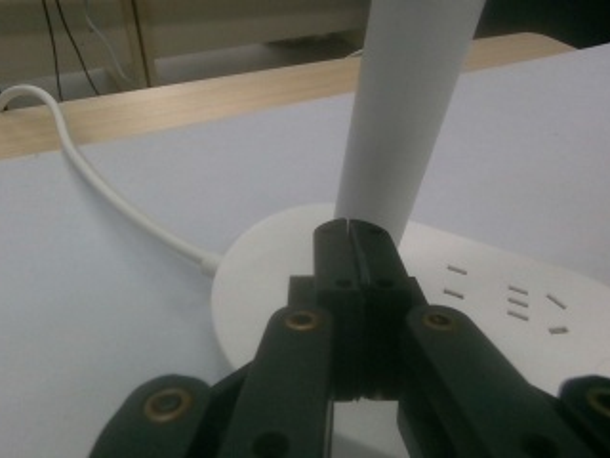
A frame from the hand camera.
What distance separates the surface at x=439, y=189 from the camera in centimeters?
24.8 centimetres
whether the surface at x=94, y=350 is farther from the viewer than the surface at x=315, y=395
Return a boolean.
True
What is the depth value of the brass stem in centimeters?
No brass stem in view, so I can't say.
